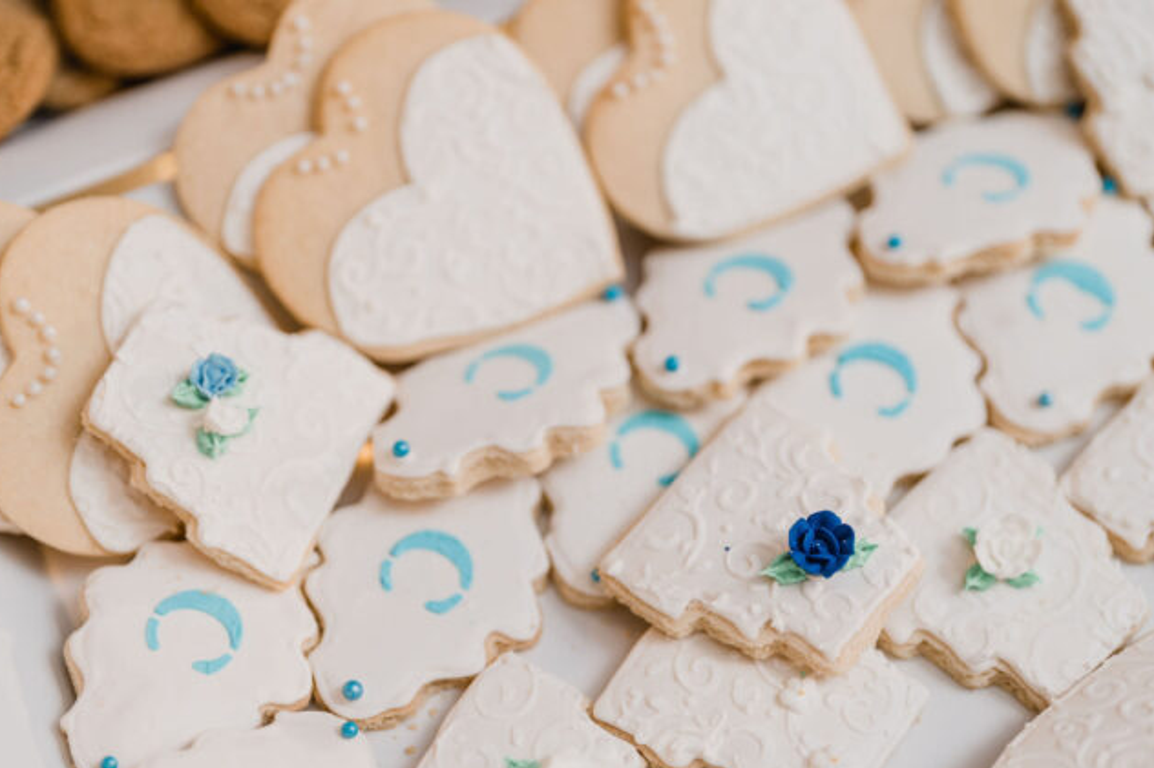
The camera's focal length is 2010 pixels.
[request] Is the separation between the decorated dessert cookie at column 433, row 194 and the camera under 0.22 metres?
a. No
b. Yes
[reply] a
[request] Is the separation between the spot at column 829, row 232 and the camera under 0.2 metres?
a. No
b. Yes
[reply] a
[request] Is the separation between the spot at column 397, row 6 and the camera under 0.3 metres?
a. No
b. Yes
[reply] a
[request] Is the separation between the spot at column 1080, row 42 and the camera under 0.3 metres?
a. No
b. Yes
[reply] a
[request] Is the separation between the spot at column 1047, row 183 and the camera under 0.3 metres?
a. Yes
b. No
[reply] b
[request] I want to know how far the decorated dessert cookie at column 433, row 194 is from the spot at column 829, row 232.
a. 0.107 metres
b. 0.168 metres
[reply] a
